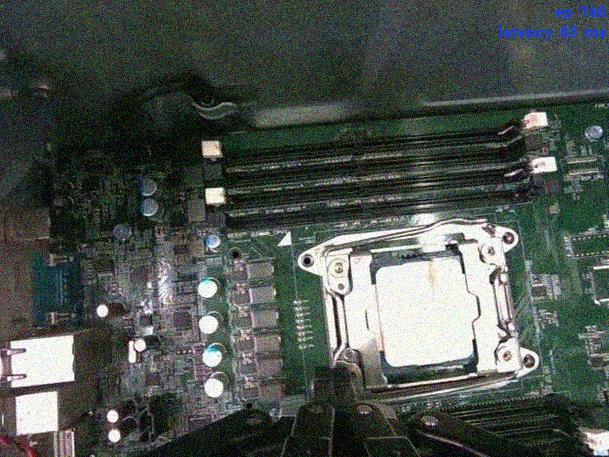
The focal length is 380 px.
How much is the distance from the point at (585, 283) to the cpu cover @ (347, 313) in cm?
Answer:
approximately 11.4 cm
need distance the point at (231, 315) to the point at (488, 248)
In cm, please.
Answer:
approximately 11.9 cm
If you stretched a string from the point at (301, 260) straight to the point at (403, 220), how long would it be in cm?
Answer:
approximately 5.0 cm
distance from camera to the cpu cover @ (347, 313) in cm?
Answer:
approximately 16.3 cm
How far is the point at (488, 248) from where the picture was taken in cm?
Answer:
approximately 16.9 cm
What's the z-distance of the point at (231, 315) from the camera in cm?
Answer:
approximately 16.6 cm
